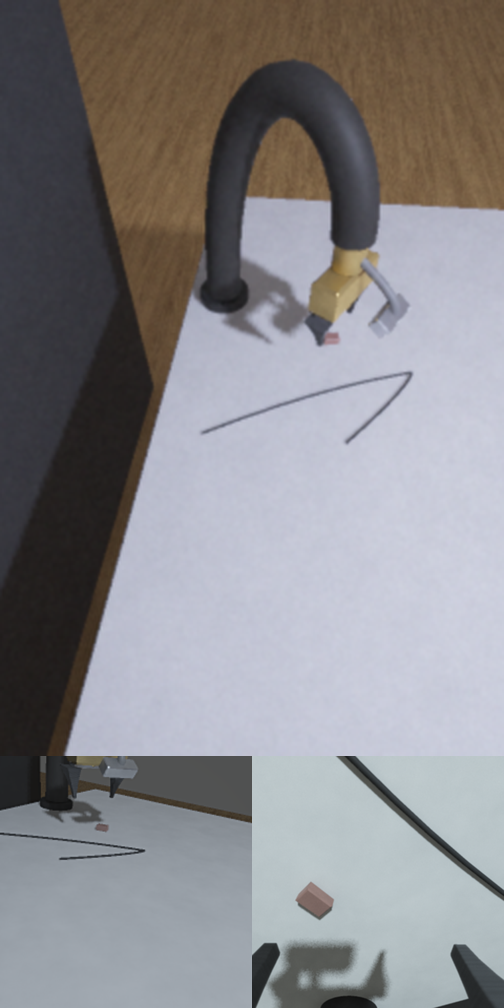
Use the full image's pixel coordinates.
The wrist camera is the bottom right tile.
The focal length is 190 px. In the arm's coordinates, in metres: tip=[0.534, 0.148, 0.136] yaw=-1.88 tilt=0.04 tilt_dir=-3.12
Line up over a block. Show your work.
Block: at (314, 899)
Where the gripper would land: (365, 871)
Offset right in the picture ≈ -0.042 m
Offset up in the picture ≈ -0.020 m
Picture right, in the arm's axes = (cos(yaw), sin(yaw)) = (cos(-1.88), sin(-1.88)) = (-0.304, -0.953)
Picture up, in the arm's axes = (-sin(yaw), cos(yaw)) = (0.953, -0.304)
Move = offset right · picture right + offset up · picture up = -0.042 · (-0.304, -0.953) + (-0.020) · (0.953, -0.304) = (-0.006, 0.046) m
New position = tip + move = (0.534, 0.148) + (-0.006, 0.046) = (0.528, 0.194) m
Distance to move = √((-0.006)² + 0.046²) = 0.046 m
Lined up before the move (within 0.02 m)? 0.046 ≥ 0.02, so no
